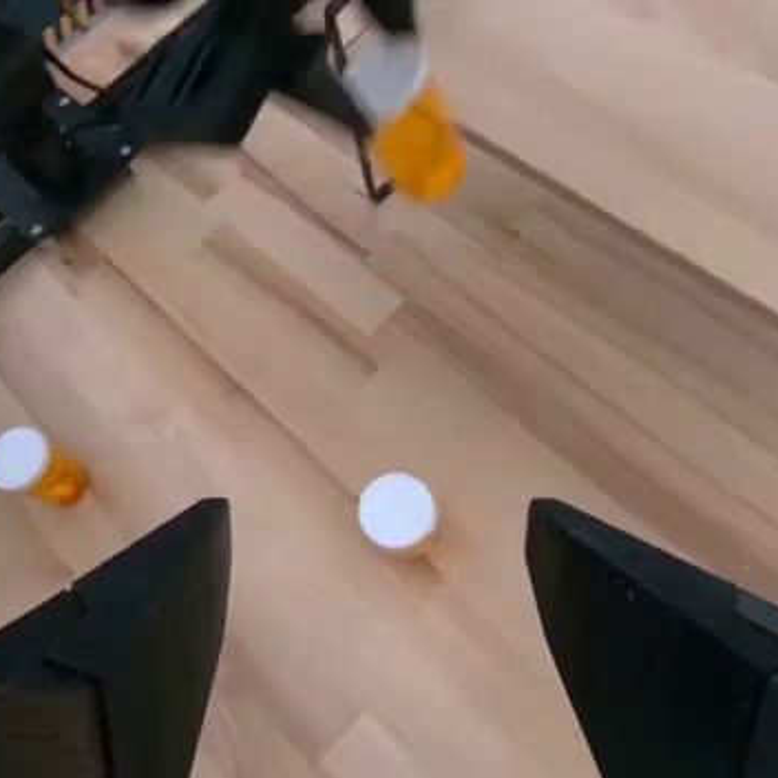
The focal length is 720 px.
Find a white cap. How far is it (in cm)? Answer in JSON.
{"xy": [18, 456], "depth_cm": 48.9}
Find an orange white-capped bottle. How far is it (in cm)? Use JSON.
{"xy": [392, 85], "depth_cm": 31.2}
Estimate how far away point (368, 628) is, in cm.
46.2
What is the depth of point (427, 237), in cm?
56.7
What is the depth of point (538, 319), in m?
0.520
